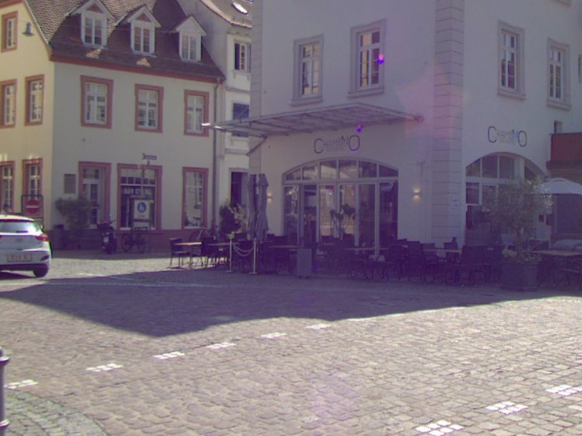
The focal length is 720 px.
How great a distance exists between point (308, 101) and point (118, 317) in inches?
560

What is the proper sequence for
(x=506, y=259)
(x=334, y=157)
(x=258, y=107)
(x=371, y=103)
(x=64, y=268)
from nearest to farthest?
(x=506, y=259) → (x=371, y=103) → (x=64, y=268) → (x=334, y=157) → (x=258, y=107)

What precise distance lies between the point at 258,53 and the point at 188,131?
9.26 m

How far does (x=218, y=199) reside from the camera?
33.8m

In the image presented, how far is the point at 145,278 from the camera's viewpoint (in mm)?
16843

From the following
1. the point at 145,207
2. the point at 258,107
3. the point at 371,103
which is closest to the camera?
the point at 371,103

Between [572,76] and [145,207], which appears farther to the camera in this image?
[145,207]

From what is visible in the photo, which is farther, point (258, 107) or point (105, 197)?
point (105, 197)

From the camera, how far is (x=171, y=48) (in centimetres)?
3341

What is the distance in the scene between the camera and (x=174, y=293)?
12.7 metres

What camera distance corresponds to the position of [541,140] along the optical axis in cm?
2149

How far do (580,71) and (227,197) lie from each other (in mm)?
16949

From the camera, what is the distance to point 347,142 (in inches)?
848

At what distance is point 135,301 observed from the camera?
11.2 meters

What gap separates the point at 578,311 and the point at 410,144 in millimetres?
10004

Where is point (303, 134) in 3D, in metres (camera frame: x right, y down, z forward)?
(0.43, -2.57, 23.04)

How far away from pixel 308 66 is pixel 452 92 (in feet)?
21.6

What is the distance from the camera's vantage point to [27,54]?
100ft

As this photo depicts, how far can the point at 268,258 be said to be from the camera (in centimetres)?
1946

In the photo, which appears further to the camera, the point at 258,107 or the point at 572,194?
the point at 258,107

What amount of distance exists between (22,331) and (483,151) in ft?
46.4

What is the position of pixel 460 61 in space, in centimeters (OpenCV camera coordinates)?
(450, -401, 1875)

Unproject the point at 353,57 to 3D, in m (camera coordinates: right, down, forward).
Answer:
(1.90, -4.63, 21.37)
